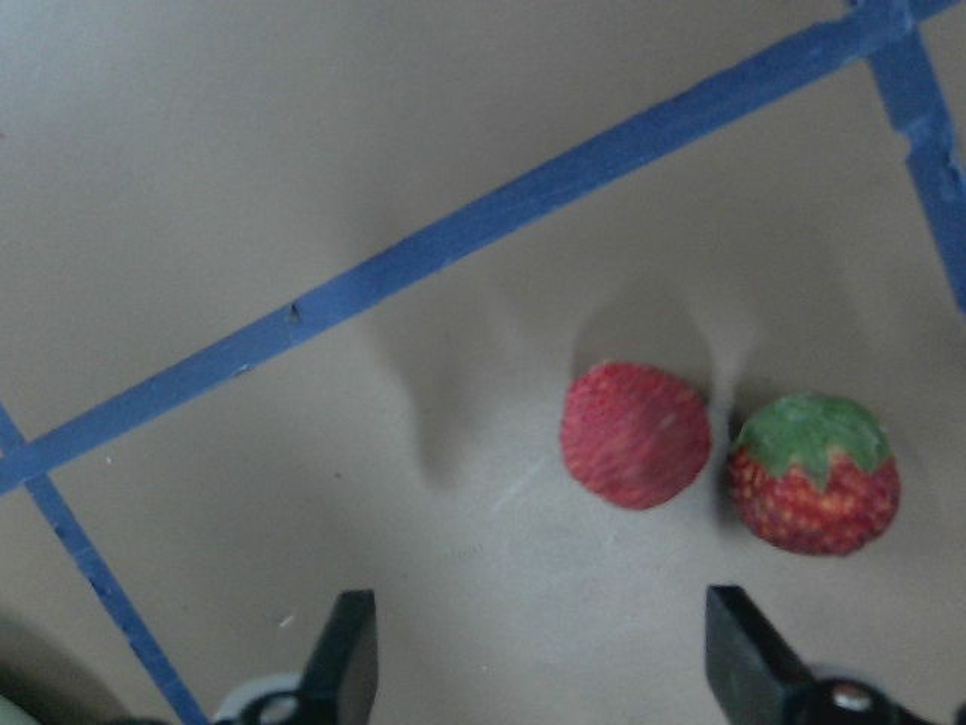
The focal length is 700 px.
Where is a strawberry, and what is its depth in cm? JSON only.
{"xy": [812, 464], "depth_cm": 12.9}
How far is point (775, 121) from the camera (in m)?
0.138
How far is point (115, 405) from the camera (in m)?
0.188
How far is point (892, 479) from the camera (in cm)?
13.2
